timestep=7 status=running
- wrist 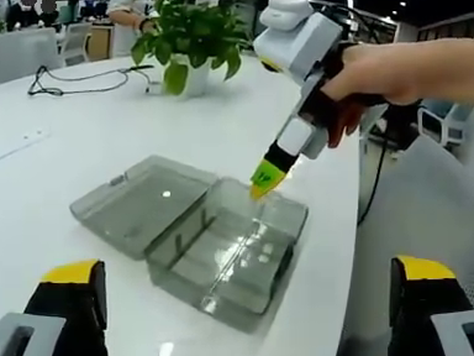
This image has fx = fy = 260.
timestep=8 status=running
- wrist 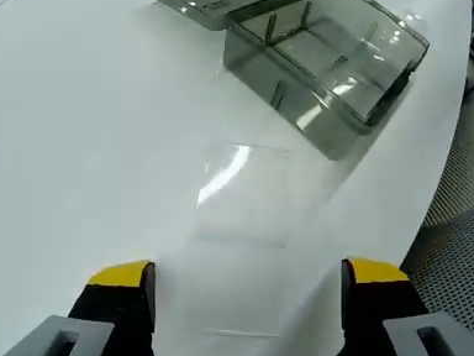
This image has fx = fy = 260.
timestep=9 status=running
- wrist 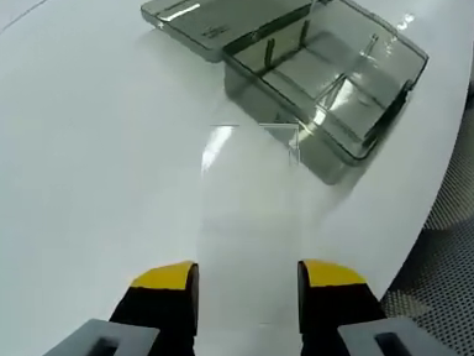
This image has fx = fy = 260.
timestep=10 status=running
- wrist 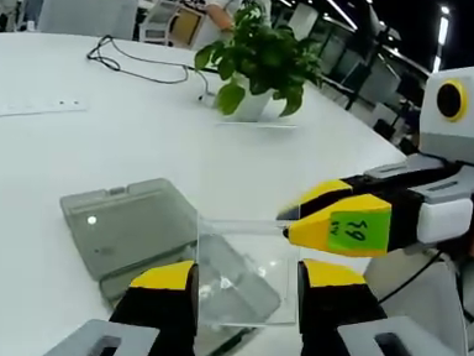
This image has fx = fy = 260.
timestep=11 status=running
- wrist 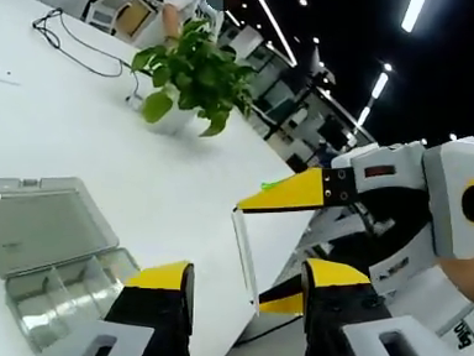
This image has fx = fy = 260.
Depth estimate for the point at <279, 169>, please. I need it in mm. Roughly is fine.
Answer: 1510 mm.
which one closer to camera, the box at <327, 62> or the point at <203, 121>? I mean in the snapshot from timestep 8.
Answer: The point at <203, 121>.
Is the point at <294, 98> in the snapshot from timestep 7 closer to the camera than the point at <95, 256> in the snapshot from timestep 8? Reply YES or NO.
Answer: NO.
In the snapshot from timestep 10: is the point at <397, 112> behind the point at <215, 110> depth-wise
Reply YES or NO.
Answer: YES.
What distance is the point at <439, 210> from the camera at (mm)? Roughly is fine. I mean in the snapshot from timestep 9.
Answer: 180 mm.
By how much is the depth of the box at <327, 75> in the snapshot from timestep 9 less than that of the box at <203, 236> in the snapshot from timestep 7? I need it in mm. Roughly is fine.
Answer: 87 mm.
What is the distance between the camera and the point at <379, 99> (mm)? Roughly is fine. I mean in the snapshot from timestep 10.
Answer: 4547 mm.
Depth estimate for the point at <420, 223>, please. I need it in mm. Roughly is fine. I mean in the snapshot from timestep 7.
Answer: 264 mm.
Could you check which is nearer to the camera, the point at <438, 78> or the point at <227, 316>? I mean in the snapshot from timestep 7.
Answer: The point at <438, 78>.
